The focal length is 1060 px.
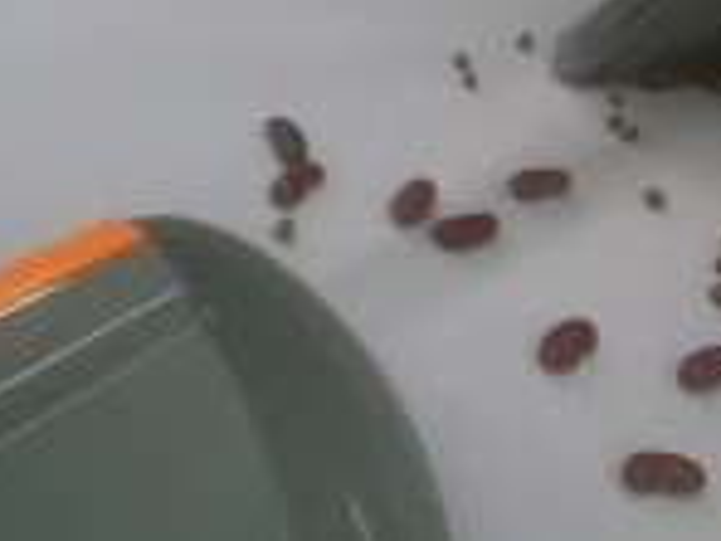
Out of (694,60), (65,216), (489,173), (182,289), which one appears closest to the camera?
(182,289)

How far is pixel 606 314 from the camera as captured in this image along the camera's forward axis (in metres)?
0.24

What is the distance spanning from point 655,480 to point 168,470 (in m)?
0.09

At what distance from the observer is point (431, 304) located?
0.784ft

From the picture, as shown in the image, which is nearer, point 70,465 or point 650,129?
point 70,465

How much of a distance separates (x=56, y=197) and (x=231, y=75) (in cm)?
6.7

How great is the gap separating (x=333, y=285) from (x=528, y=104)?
91 millimetres

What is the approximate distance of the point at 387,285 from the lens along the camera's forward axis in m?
0.24

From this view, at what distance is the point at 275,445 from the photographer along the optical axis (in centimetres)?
20.0

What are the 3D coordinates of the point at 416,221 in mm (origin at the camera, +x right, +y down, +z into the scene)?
(13, -12, 258)

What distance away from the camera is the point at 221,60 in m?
0.30

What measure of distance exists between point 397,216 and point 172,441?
84mm

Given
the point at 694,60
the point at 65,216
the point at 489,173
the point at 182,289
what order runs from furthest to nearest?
the point at 694,60
the point at 489,173
the point at 65,216
the point at 182,289

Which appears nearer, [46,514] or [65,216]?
[46,514]

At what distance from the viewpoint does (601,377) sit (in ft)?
0.75

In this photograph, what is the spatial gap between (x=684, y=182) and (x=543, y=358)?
3.08 inches

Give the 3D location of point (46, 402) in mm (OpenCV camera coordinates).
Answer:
(-62, 26, 206)

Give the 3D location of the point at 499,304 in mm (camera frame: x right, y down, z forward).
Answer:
(31, 8, 241)

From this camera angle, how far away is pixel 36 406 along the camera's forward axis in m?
0.20

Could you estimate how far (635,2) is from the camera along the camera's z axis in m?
0.30

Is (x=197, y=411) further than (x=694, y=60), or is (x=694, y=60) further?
(x=694, y=60)

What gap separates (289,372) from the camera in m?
0.20

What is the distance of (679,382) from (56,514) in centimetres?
13.1
